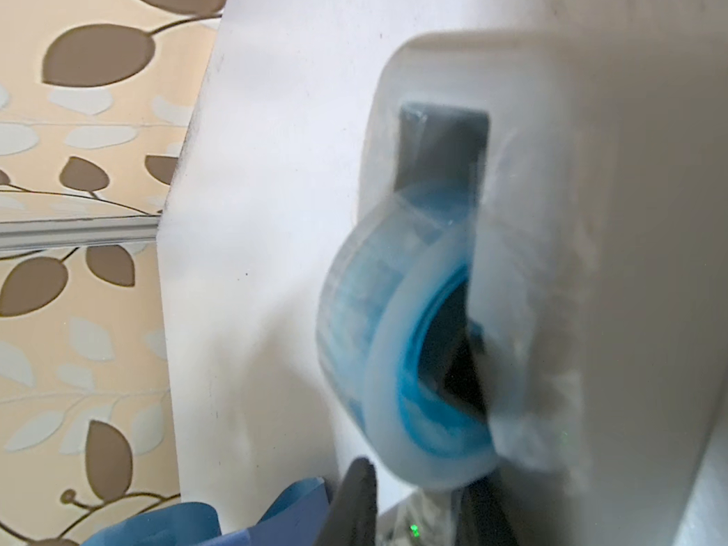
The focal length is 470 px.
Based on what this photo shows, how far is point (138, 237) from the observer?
0.834 m

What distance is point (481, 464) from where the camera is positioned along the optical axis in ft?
0.275

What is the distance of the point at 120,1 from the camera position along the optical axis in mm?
372

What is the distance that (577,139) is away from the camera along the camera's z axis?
51mm

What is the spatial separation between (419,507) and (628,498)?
5.0 centimetres

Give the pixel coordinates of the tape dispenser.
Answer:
[637,315]

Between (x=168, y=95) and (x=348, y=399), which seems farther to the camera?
(x=168, y=95)

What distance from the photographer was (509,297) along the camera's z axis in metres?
0.060

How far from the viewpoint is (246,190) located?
0.329 m

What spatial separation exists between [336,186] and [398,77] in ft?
0.438

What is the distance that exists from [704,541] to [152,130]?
60.0 centimetres

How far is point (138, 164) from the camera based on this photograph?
25.05 inches

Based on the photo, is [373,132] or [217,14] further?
[217,14]

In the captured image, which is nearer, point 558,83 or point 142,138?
point 558,83

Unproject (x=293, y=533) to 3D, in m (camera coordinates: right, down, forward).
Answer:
(-0.028, 0.102, 0.216)

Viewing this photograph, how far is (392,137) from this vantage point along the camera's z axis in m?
0.080

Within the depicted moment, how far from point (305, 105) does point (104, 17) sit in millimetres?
263

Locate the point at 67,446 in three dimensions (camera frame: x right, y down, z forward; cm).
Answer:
(-41.6, 22.6, 75.4)
